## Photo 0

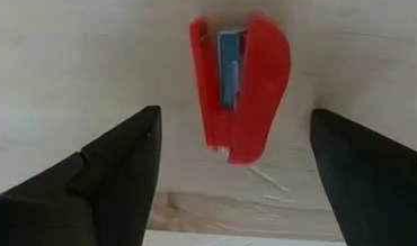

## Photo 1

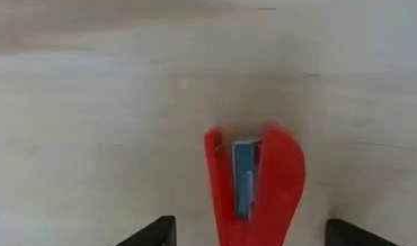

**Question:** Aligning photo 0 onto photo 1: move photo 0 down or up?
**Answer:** down

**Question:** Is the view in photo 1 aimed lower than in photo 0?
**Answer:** no

